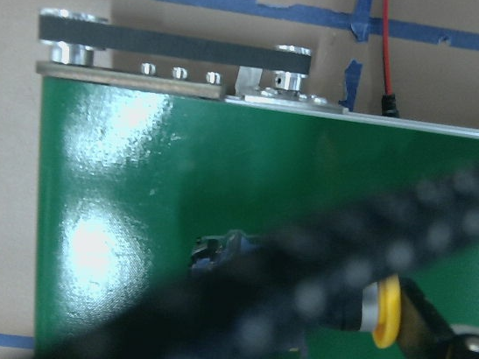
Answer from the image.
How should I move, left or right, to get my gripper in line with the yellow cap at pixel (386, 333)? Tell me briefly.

That's right.

